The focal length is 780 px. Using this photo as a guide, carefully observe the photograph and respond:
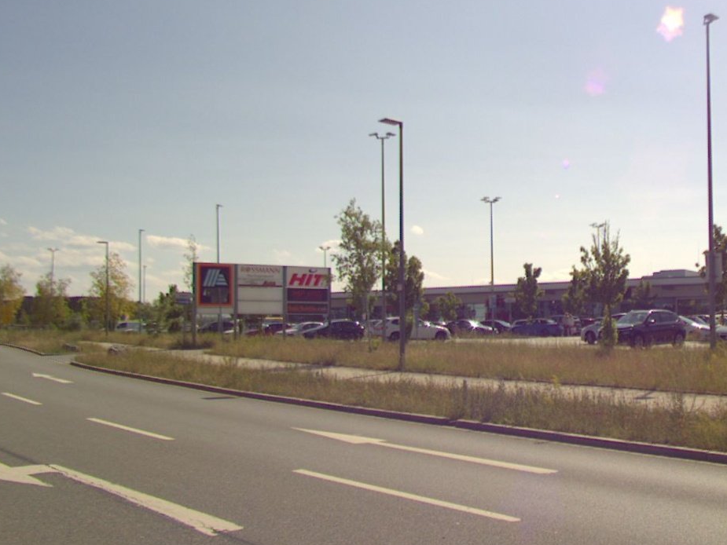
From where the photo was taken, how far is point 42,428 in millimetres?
11984

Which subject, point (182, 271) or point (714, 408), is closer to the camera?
point (714, 408)

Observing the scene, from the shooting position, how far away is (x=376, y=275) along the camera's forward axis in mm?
27954

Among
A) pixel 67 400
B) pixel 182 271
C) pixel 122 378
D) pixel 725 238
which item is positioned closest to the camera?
pixel 67 400

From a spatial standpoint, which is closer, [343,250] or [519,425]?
[519,425]

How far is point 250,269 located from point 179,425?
34459 millimetres

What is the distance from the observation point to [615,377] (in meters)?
16.0

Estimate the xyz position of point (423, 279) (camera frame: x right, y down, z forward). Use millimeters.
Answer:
(2888, 333, 37376)

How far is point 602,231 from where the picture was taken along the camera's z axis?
1027 inches

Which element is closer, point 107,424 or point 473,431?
point 473,431

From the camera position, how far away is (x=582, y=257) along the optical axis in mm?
26250

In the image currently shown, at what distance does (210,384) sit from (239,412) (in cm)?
529

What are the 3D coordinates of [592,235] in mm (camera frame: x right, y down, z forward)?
(7837, -1241, 26160)

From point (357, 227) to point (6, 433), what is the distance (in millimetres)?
18111

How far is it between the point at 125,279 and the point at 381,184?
118ft

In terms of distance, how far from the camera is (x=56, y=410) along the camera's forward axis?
48.5 feet

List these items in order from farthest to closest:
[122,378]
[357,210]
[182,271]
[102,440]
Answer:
[182,271] > [357,210] > [122,378] > [102,440]

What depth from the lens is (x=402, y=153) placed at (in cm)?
2323

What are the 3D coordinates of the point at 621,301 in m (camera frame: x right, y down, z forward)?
(8.84, 0.94, 25.97)

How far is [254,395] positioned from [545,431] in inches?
323

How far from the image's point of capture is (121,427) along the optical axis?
12.1m

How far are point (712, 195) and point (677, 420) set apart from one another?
580 inches

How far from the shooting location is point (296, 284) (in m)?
47.6
